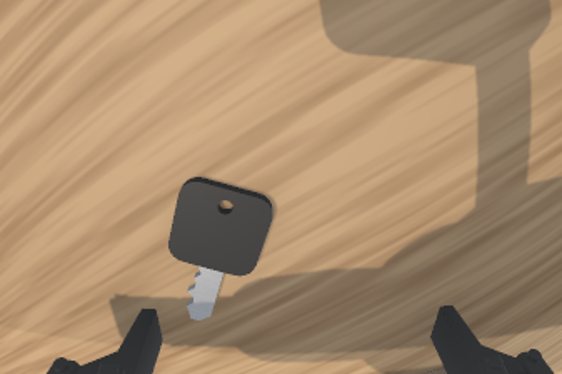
In the gripper's own coordinates, how far up or down is the key seen at <217, 236> from its approach axis? No need to be exact.
=> up by 4 centimetres
Depth estimate for the key seen at <217, 236>, please. No need to be exact.
=> about 10 centimetres
Looking down from my wrist, is the key seen at <217, 236> off to my left? (yes/no)
=> yes
